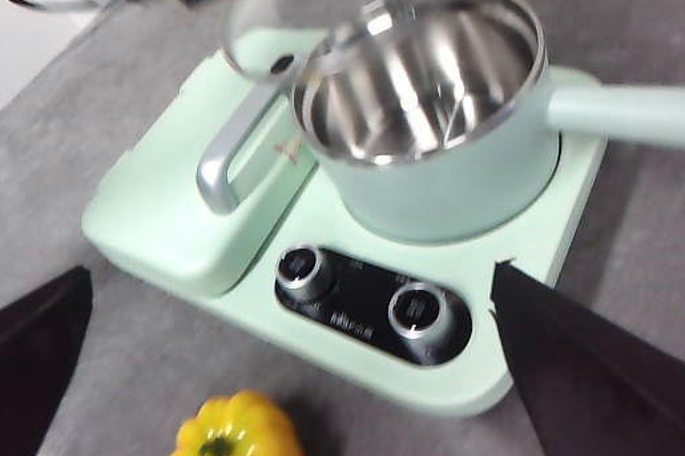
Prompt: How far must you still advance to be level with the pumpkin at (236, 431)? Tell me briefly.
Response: Still 168 millimeters.

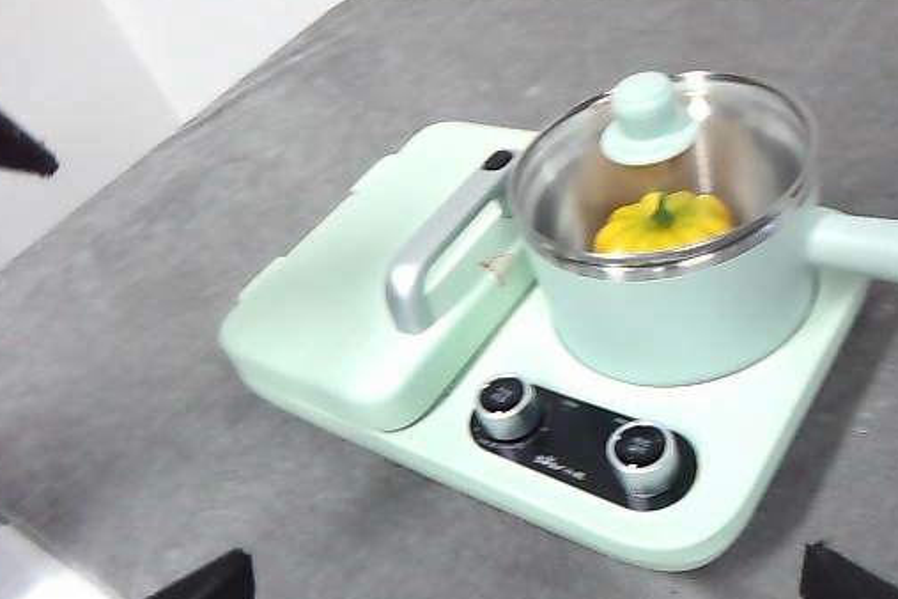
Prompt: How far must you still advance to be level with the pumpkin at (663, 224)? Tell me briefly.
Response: Still 343 millimeters.

